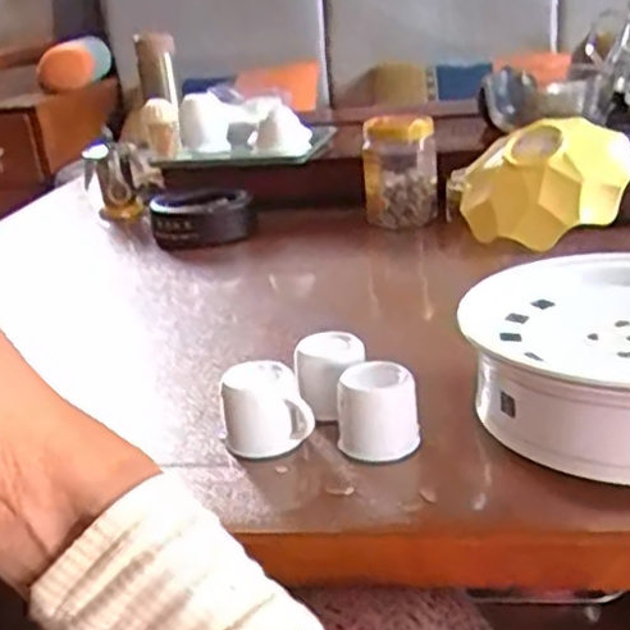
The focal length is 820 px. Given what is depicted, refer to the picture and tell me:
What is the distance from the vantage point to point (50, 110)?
2262mm

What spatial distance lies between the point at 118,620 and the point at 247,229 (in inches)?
32.56

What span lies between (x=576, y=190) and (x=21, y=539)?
75.2cm

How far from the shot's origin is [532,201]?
35.74 inches

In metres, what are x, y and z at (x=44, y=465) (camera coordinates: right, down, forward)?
(-0.096, 0.054, 0.291)

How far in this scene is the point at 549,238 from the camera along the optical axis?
895mm

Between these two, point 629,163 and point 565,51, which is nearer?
point 629,163

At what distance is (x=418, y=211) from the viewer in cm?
105.4

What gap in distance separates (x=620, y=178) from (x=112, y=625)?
779mm

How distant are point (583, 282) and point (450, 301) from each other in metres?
0.444

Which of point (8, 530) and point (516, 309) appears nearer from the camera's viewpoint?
point (8, 530)

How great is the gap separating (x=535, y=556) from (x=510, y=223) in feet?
1.768

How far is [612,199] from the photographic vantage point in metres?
0.891

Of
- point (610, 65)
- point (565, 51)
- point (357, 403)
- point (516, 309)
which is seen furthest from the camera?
point (565, 51)

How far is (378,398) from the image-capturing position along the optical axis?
51.9 centimetres

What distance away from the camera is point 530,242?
2.969 feet

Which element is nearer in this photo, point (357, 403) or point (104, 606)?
point (104, 606)

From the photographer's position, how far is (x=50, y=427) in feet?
0.966

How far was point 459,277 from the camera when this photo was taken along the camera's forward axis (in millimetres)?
1030

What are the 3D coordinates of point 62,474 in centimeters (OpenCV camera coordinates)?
(-9.0, 5.7, 29.2)

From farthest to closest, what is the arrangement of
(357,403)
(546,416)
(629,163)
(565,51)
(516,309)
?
(565,51)
(629,163)
(516,309)
(357,403)
(546,416)

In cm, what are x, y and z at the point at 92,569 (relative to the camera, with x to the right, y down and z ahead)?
(-8.0, 9.1, 29.0)

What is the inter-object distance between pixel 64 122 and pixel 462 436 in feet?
5.360
